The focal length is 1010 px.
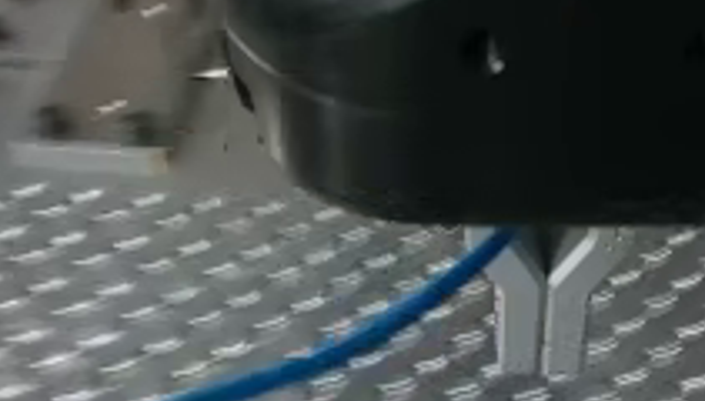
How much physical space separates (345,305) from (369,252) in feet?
0.078

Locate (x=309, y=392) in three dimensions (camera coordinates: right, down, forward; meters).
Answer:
(-0.013, 0.056, 0.295)

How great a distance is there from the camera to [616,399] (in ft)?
0.947

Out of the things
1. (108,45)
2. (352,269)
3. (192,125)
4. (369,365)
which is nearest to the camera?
(369,365)

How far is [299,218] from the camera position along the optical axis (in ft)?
1.133

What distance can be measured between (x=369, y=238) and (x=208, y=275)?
53 mm

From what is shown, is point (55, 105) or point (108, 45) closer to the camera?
point (55, 105)

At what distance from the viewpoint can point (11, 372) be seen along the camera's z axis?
11.98 inches

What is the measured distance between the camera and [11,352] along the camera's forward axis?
31.0 cm

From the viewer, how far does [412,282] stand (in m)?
0.324

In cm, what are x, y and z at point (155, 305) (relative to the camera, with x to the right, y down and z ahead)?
(-6.0, 3.3, 32.0)

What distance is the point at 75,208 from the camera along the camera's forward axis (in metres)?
0.352

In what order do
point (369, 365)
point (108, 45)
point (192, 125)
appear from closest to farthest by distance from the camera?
point (369, 365) → point (192, 125) → point (108, 45)

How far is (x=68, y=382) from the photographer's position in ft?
0.987

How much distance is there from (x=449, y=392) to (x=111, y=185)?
14.2 centimetres

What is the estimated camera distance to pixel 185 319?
12.46 inches

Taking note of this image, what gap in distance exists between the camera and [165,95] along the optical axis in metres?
0.388

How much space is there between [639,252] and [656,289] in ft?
0.058

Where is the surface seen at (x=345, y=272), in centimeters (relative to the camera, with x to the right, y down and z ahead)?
(-0.2, 2.3, 32.8)

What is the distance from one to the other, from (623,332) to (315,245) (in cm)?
10.3

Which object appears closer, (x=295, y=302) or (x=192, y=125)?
(x=295, y=302)

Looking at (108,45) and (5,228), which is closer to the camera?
(5,228)

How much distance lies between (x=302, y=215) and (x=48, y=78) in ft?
0.391
